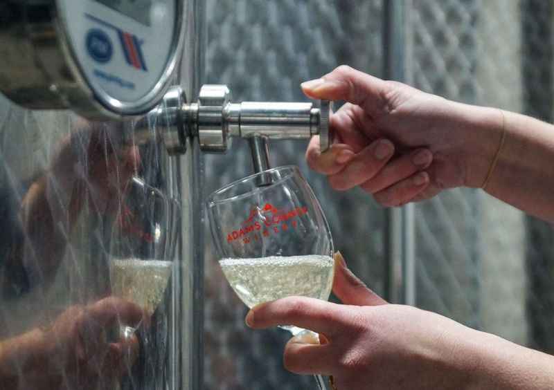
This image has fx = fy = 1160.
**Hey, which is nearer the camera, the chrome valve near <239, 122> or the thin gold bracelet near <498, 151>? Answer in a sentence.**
For the chrome valve near <239, 122> versus the thin gold bracelet near <498, 151>, closer to the camera is the chrome valve.

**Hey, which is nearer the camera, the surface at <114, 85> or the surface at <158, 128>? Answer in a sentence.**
For the surface at <114, 85> versus the surface at <158, 128>, closer to the camera is the surface at <114, 85>.

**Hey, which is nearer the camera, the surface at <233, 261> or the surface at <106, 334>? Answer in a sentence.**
For the surface at <233, 261> versus the surface at <106, 334>, closer to the camera is the surface at <106, 334>.

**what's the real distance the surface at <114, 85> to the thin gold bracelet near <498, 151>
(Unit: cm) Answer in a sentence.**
distance from the surface at <114, 85> to the thin gold bracelet near <498, 151> is roughly 43 cm

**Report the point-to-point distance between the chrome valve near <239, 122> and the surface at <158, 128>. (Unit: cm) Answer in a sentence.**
The Euclidean distance from the chrome valve near <239, 122> to the surface at <158, 128> measures 7 cm.

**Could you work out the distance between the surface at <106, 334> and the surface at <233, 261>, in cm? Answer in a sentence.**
Between the surface at <106, 334> and the surface at <233, 261>, the distance is 11 cm.

